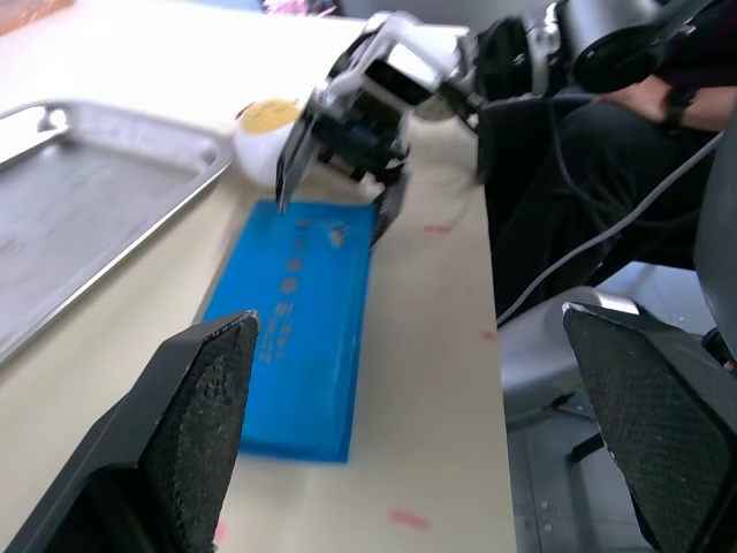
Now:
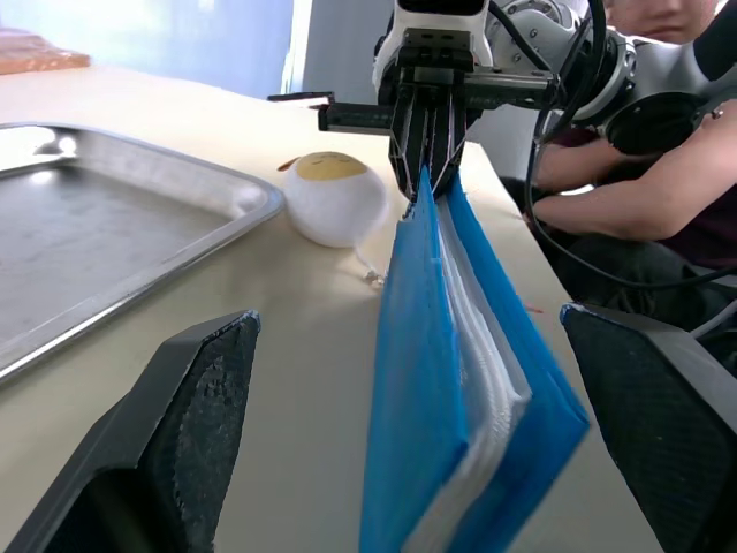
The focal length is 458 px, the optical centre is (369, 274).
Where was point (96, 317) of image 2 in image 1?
[86, 284]
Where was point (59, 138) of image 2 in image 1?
[49, 113]
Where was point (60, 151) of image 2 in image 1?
[54, 126]
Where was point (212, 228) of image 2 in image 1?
[180, 186]
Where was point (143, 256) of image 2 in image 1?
[126, 220]
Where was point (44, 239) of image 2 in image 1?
[54, 215]
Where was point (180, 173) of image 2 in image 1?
[153, 134]
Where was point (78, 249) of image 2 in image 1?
[79, 221]
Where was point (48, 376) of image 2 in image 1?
[65, 326]
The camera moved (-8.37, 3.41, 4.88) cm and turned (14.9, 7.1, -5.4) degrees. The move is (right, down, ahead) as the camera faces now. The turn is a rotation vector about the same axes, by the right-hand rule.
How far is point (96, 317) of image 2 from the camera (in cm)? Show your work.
In image 1: (86, 284)
Lens distortion: small
With the camera's turn undone = (86, 284) rotated by (-14.9, -7.1, 5.4) degrees = (-17, 380)
Parallax in x = -17 - 96 = -113 px
Pixels from centre = -17 - 369 = -386 px
Depth = (focal length × move right - pixels from centre × move ahead) / parallax = (458 × (-8.37) - (-386) × 4.88) / (-113) = (-3833.46 - (-1883.68)) / (-113) = -1949.78 / (-113) = 17.3 cm
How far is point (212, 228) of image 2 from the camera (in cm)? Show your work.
In image 1: (180, 186)
Lens distortion: small
With the camera's turn undone = (180, 186) rotated by (-14.9, -7.1, 5.4) degrees = (119, 284)
Parallax in x = 119 - 212 = -93 px
Pixels from centre = 119 - 369 = -250 px
Depth = (focal length × move right - pixels from centre × move ahead) / parallax = (458 × (-8.37) - (-250) × 4.88) / (-93) = (-3833.46 - (-1220)) / (-93) = -2613.46 / (-93) = 28.1 cm
